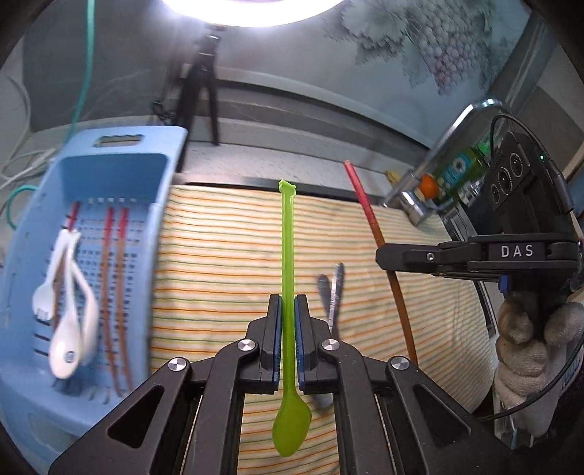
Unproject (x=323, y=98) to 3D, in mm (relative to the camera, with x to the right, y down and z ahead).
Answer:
(74, -299, 395)

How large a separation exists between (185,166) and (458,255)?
36.3cm

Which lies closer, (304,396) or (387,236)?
(304,396)

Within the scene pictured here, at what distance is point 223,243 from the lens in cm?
22.8

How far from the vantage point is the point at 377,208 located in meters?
0.354

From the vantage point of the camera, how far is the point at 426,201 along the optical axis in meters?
0.528

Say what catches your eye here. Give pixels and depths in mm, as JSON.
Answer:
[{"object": "pale blue slotted plastic basket", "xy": [146, 205], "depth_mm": 244}, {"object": "striped orange-and-green cloth", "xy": [226, 256], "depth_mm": 222}, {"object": "slim translucent lime-green plastic spoon", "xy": [287, 256], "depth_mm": 129}]

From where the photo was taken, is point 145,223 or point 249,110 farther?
point 249,110

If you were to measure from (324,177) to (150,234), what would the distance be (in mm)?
343

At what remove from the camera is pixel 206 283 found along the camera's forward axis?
0.653 ft

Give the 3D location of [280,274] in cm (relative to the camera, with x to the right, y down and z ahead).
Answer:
(-0.8, 3.3, 23.2)

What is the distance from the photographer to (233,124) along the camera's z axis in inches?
13.80

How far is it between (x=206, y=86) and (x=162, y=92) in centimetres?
9.5

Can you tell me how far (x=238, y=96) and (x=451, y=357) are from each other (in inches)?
21.74

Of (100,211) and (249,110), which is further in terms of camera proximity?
(249,110)

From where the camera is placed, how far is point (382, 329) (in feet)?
0.763

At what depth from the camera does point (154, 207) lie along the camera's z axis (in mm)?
166

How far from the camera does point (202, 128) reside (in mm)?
341
